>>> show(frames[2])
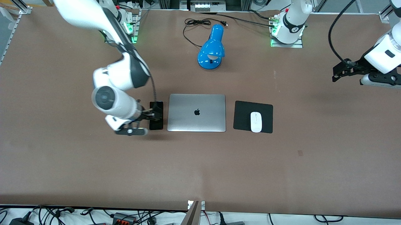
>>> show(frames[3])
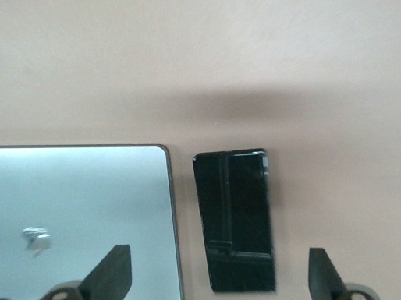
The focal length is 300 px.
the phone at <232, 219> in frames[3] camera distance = 30.4 cm.
